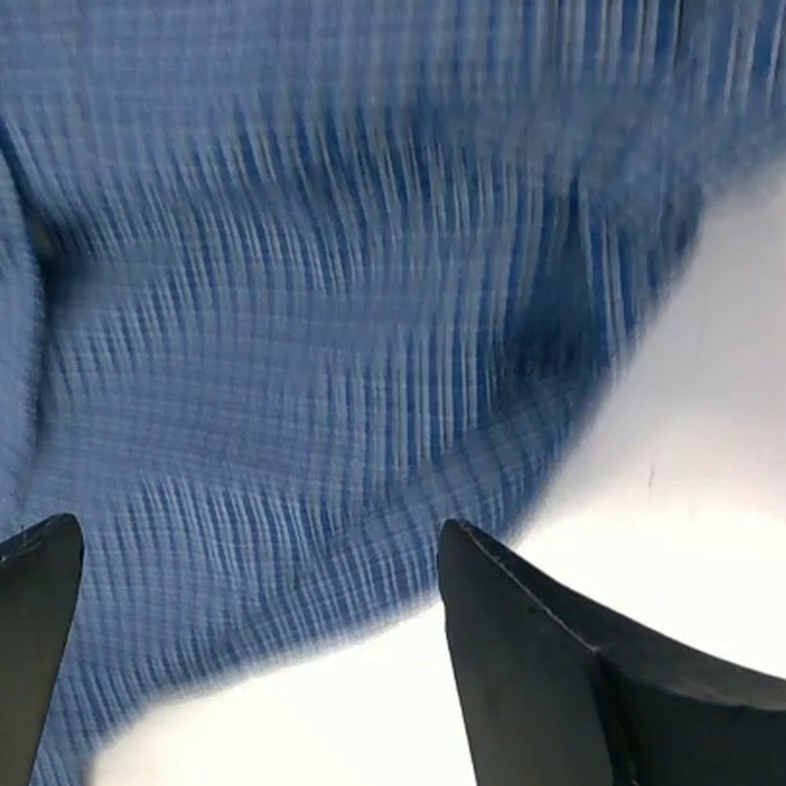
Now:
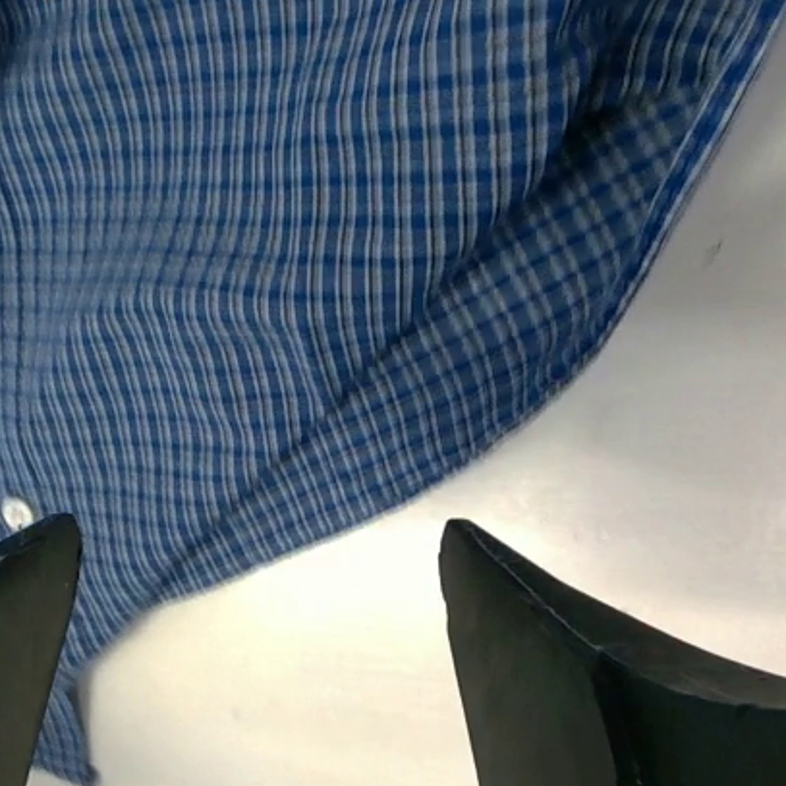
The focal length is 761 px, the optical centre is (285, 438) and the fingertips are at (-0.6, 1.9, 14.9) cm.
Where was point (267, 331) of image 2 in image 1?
[275, 508]
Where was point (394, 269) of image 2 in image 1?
[372, 468]
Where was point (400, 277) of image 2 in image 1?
[376, 473]
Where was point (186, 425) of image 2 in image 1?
[204, 572]
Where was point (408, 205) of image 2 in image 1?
[384, 428]
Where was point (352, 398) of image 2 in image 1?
[334, 556]
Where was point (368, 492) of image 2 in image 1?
[343, 624]
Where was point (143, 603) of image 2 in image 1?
[155, 702]
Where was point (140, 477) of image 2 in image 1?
[162, 609]
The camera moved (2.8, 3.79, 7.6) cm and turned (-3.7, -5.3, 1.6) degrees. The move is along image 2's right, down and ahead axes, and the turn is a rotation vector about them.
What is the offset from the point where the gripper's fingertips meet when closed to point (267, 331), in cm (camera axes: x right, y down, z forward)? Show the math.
In image 1: (275, 508)
Lens distortion: small
Corrected for the turn = (275, 508) rotated by (3.7, 5.3, -1.6) degrees = (347, 458)
Disparity in y = 458 - 331 = 127 px
Pixels from centre = 458 - 438 = 20 px
Depth = (focal length * move down - pixels from centre * move ahead) / disparity = (761 * 3.79 - 20 * 7.6) / 127 = (2884.19 - 152) / 127 = 2732.19 / 127 = 21.5 cm
Right of the camera = (x - centre x) * depth / focal length = (267 - 285) * 21.5 / 761 = -0.5 cm
Down from the camera = (y - centre y) * depth / focal length = (331 - 438) * 21.5 / 761 = -3.0 cm
From the fingertips = (right, down, depth) - fingertips = (-0.5, -3.0, 21.5) - (-0.6, 1.9, 14.9) = (0.1, -4.9, 6.6) cm
If I closed now, would that point be between the fingertips? no
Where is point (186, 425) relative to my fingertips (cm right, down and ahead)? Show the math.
In image 1: (204, 572)
Lens distortion: small
Corrected for the turn = (204, 572) rotated by (3.7, 5.3, -1.6) degrees = (278, 522)
Disparity in y = 522 - 425 = 97 px
Pixels from centre = 522 - 438 = 84 px
Depth = (focal length * move down - pixels from centre * move ahead) / disparity = (761 * 3.79 - 84 * 7.6) / 97 = (2884.19 - 638.4) / 97 = 2245.79 / 97 = 23.2 cm
Right of the camera = (x - centre x) * depth / focal length = (186 - 285) * 23.2 / 761 = -3.0 cm
Down from the camera = (y - centre y) * depth / focal length = (425 - 438) * 23.2 / 761 = -0.4 cm
From the fingertips = (right, down, depth) - fingertips = (-3.0, -0.4, 23.2) - (-0.6, 1.9, 14.9) = (-2.4, -2.3, 8.3) cm
If I closed now, would that point be between the fingertips? no
